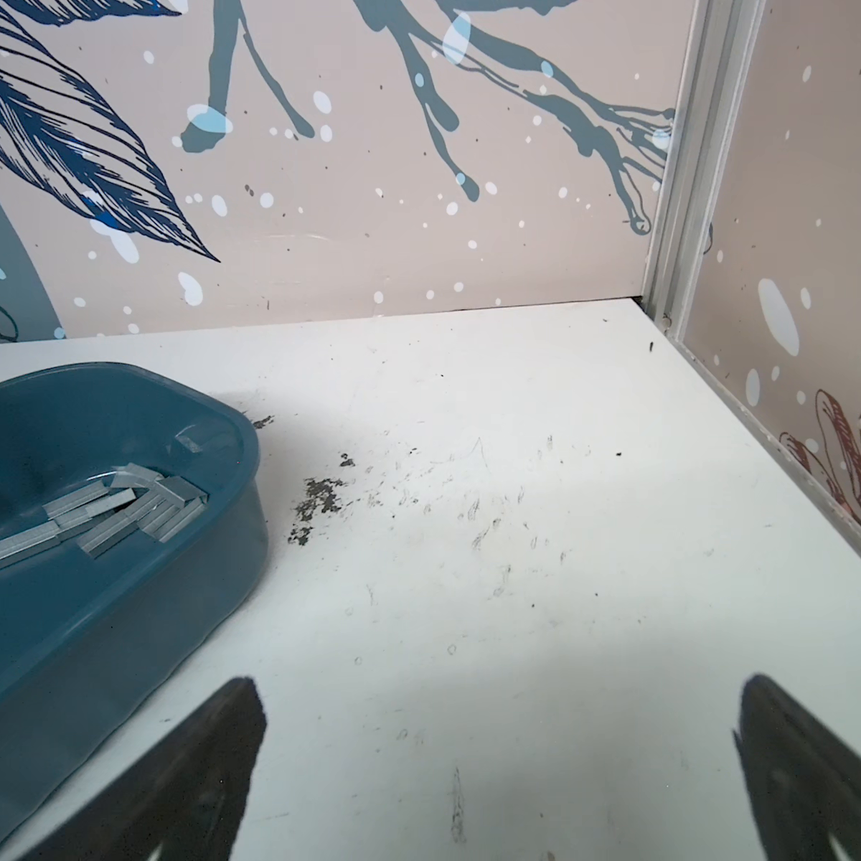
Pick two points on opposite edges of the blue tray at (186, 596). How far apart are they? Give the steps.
Physical span: about 18.7 cm
Edge pixels: (40, 370), (40, 805)
Span in the image = 805 - 370 = 435 px
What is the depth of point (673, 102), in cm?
42.6
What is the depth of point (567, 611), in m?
0.226
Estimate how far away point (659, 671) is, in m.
0.206
